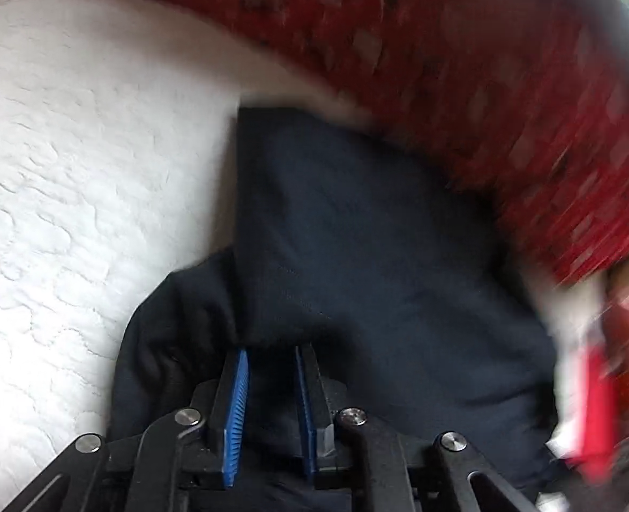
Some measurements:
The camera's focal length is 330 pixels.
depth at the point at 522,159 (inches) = 14
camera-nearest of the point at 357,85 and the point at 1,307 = point at 1,307
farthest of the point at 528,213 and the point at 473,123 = point at 528,213
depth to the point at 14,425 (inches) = 4
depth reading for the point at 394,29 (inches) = 11
